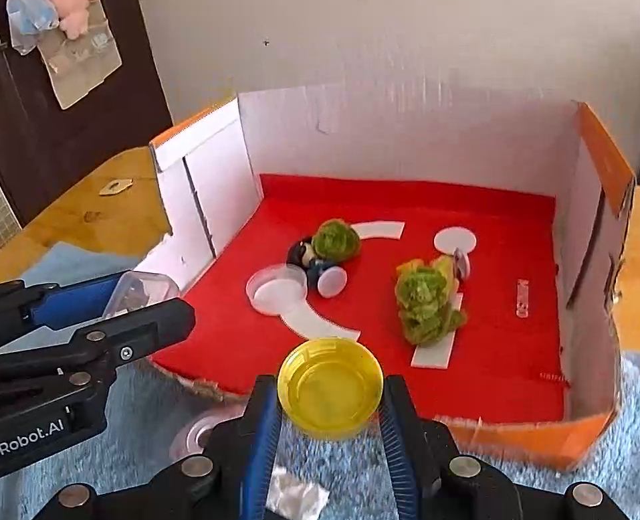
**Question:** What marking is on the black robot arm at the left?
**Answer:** It has white lettering that reads "robotAI", with the start of the word possibly cut off.

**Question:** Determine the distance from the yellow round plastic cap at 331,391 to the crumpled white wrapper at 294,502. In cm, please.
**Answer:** 7.4 cm

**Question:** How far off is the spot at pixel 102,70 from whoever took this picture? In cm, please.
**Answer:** 124.3 cm

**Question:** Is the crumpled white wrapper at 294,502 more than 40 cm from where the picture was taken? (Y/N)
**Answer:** N

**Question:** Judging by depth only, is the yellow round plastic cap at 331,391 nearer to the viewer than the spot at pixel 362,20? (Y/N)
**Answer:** Y

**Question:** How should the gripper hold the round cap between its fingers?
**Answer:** Grip it by opposite sides of its rim with light, even pressure so it doesn't bend or slip out.

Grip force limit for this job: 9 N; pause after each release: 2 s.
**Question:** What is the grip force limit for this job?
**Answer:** The grip force limit is 9 N.

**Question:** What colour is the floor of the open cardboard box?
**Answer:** The floor of the box is red.

